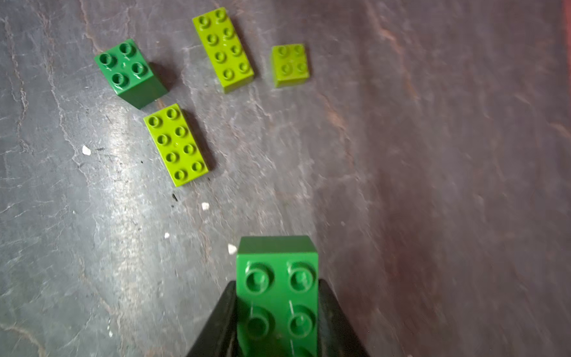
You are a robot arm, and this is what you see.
**How far into the scene is the dark green oblong brick at (276, 251), counting from the camera? Give it in meters. Reply in plain English.**
It's roughly 0.086 metres from the lens.

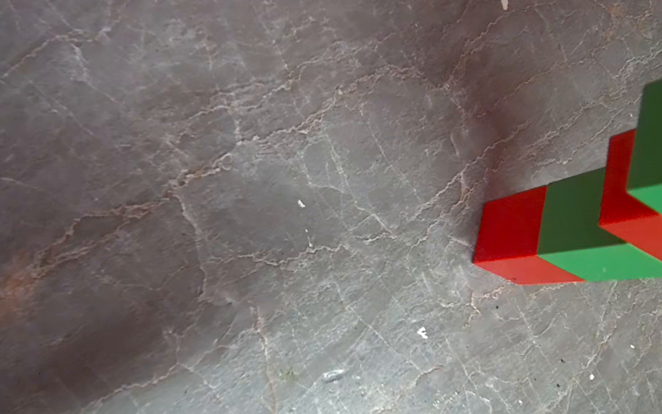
**How far into the scene is pixel (3, 385), counting from the camera? Give it in meters. Reply in plain English.**
It's roughly 0.134 metres from the lens.

